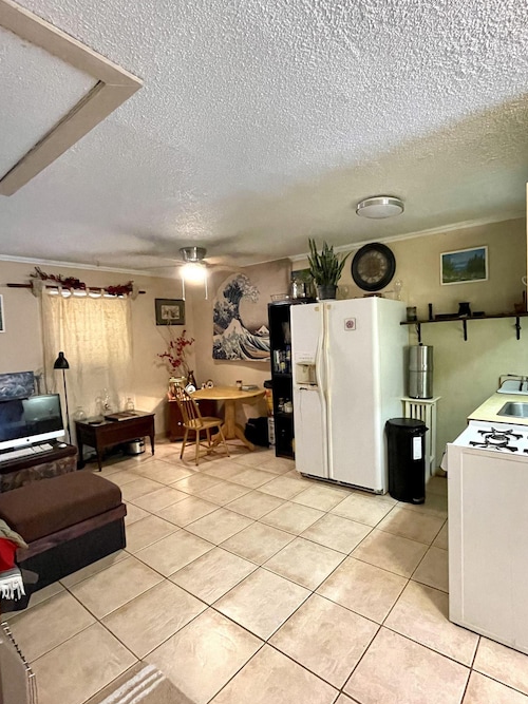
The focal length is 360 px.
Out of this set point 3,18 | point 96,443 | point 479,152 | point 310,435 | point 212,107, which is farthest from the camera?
point 96,443

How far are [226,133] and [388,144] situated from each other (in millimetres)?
804

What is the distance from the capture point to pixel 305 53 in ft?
3.95

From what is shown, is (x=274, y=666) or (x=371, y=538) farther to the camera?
(x=371, y=538)

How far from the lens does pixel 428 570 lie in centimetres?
216

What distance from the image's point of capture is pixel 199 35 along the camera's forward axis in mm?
1134

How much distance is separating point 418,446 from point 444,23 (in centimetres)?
269

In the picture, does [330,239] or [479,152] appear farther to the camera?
[330,239]

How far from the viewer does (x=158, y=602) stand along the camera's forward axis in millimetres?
2097

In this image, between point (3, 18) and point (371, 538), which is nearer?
point (3, 18)

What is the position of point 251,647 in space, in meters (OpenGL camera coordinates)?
(-0.05, -1.42, -1.73)

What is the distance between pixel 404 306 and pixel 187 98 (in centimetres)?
274

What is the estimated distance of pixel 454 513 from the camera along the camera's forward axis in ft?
5.75

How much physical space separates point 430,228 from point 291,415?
7.95ft

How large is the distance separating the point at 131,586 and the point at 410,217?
3386 mm

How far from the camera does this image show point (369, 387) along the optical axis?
3.11 meters

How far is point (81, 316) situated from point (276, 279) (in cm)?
241

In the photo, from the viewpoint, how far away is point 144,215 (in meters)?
2.84

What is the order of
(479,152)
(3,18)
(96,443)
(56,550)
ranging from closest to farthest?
(3,18) → (479,152) → (56,550) → (96,443)

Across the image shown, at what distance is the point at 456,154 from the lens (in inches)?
76.4

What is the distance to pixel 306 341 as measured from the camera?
351 centimetres

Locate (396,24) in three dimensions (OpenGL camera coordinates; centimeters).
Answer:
(40, 98, -108)

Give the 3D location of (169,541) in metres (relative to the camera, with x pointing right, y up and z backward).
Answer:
(-0.68, -1.40, -2.71)
